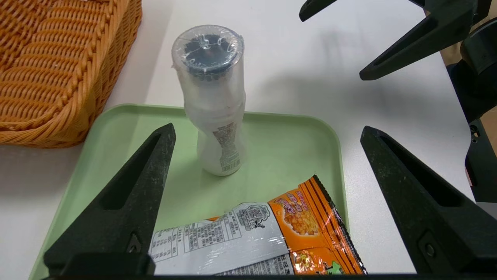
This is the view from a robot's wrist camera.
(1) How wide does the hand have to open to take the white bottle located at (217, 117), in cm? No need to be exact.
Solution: My estimate is 4 cm.
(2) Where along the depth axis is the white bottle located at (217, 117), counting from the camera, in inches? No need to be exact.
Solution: 6 in or so.
